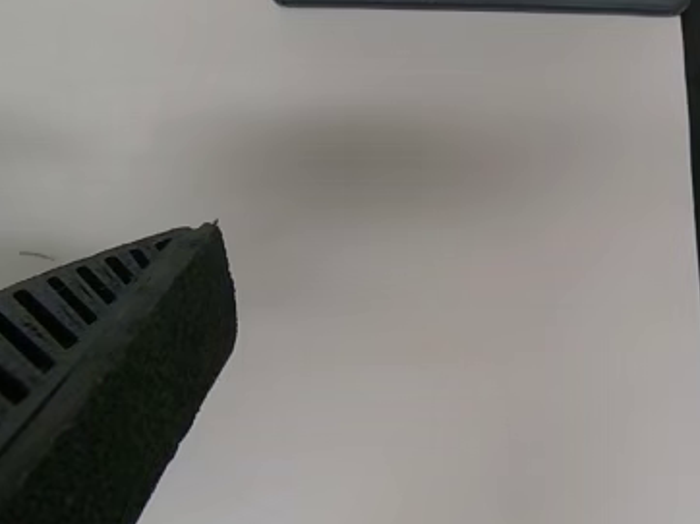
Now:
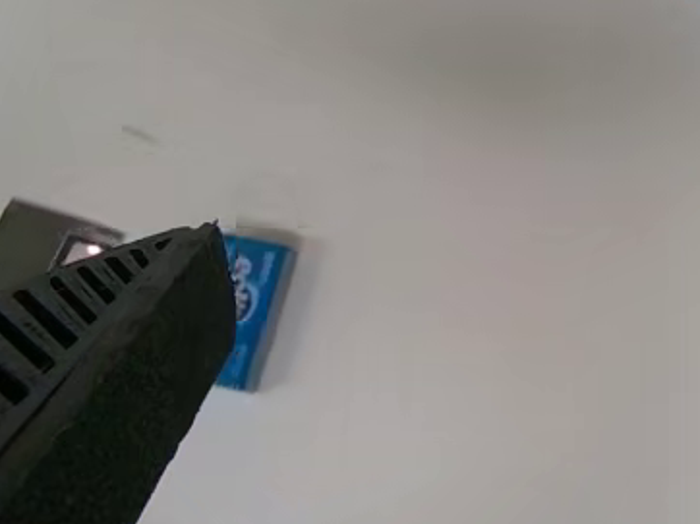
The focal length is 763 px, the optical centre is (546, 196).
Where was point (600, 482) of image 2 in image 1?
[535, 456]
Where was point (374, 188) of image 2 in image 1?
[269, 249]
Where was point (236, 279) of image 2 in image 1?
hidden
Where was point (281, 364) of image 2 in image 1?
[214, 429]
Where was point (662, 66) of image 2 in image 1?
[507, 80]
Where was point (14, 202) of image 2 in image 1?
out of view
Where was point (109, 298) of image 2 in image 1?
on the gripper
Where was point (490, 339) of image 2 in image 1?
[405, 354]
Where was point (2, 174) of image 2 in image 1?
out of view
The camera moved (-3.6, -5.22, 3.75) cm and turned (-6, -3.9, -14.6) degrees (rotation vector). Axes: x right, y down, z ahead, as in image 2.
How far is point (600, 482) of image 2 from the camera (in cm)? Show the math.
Match in image 1: (535, 456)
Lens distortion: small
With the camera's turn undone = (535, 456) rotated by (6, 3.9, 14.6) degrees = (533, 366)
Shift in y = 366 - 482 = -116 px
Pixels from centre = 366 - 196 = 170 px
Depth = (focal length × move down - pixels from centre × move ahead) / shift = (763 × (-5.22) - 170 × 3.75) / (-116) = (-3982.86 - 637.5) / (-116) = -4620.36 / (-116) = 39.8 cm
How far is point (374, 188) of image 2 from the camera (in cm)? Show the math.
Match in image 1: (269, 249)
Lens distortion: small
With the camera's turn undone = (269, 249) rotated by (6, 3.9, 14.6) degrees = (331, 106)
Shift in y = 106 - 188 = -82 px
Pixels from centre = 106 - 196 = -90 px
Depth = (focal length × move down - pixels from centre × move ahead) / shift = (763 × (-5.22) - (-90) × 3.75) / (-82) = (-3982.86 - (-337.5)) / (-82) = -3645.36 / (-82) = 44.5 cm
